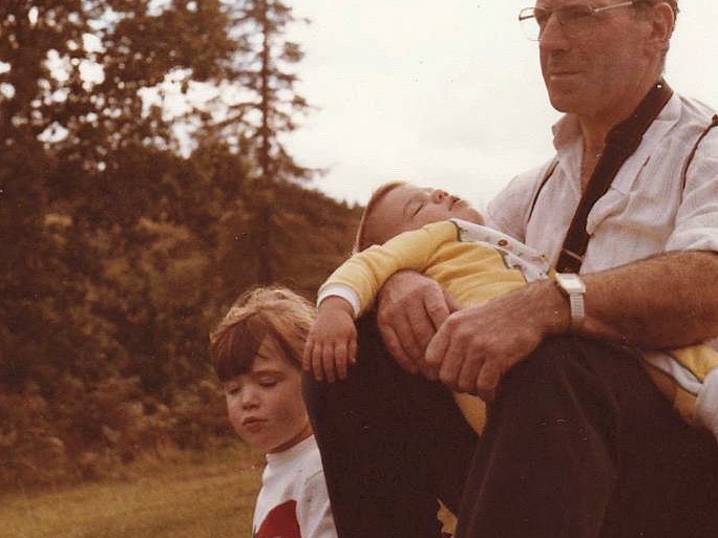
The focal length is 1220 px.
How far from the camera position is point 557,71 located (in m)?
3.33

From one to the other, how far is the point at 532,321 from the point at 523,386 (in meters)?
0.17

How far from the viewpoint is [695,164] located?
2905 millimetres

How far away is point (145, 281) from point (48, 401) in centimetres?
280

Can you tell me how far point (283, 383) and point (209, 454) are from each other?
1153 centimetres

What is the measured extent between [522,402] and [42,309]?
15.8 m

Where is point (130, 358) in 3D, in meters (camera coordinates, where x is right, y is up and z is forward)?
(-3.28, -1.28, 17.80)

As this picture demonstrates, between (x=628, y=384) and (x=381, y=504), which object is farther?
(x=381, y=504)

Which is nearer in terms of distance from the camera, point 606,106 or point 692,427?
point 692,427

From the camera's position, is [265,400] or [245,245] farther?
[245,245]

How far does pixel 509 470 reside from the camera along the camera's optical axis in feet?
7.49

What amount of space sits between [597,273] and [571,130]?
100cm

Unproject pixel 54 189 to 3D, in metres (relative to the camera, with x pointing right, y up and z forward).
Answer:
(-4.35, 1.14, 17.71)

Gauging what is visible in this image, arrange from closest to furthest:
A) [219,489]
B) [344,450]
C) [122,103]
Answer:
[344,450], [219,489], [122,103]

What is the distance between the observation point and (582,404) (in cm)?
234

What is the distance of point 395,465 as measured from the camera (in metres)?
3.09

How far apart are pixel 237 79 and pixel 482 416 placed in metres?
29.0

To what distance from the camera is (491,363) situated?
2.40m

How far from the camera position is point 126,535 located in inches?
379

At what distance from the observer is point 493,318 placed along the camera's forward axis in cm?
249

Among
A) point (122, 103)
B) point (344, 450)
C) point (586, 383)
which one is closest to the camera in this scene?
point (586, 383)

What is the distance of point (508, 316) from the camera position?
2.48 meters

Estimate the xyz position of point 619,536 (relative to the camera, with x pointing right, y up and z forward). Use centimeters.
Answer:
(53, -55, 250)
